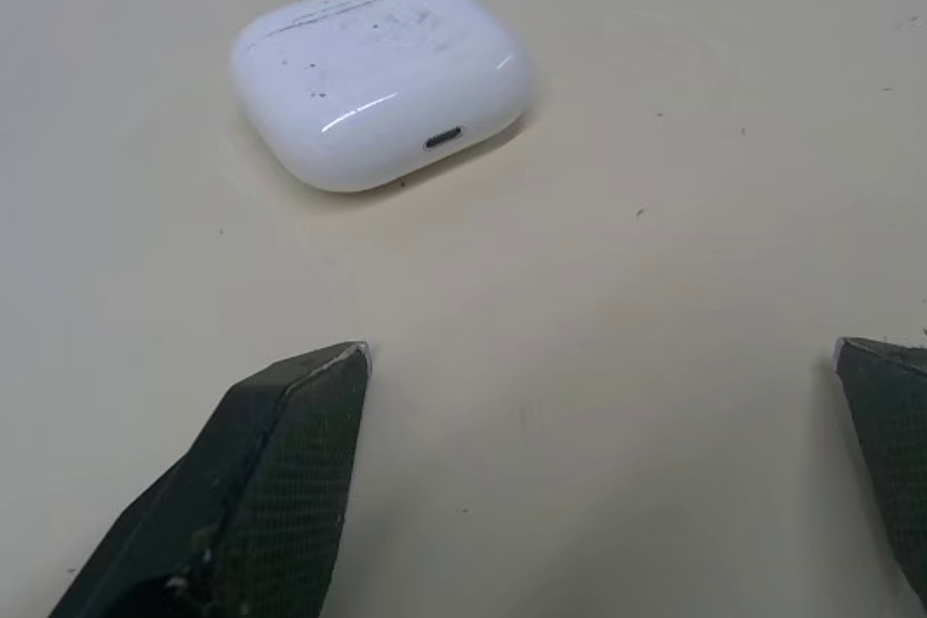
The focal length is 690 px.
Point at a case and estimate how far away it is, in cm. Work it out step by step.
Location: (381, 75)
Opposite edges: (250, 124), (513, 36)
Size in the image = √((513 − 250)² + (124 − 36)²) = 277 px
Actual size ≈ 5.0 cm
Distance from the camera = focal length × actual size / size in the image = 690 × 5.0 / 277 = 12.5 cm
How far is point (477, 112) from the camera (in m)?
0.123
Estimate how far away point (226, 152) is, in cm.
12.9
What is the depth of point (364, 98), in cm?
11.5
